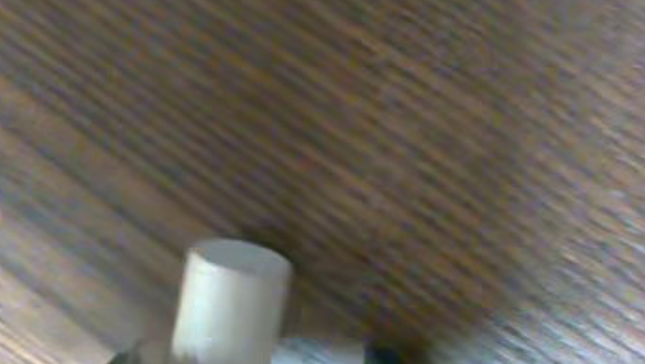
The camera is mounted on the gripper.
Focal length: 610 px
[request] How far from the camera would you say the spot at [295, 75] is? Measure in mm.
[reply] Roughly 94 millimeters from the viewpoint.
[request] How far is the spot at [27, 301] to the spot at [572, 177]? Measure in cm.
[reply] approx 9.0 centimeters
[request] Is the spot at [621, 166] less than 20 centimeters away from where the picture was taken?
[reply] Yep
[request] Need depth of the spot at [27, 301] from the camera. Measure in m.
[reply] It's 0.099 meters away.
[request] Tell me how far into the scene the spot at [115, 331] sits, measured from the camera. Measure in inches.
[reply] 3.9 inches from the camera.
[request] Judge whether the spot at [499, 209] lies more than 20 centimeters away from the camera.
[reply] Nope
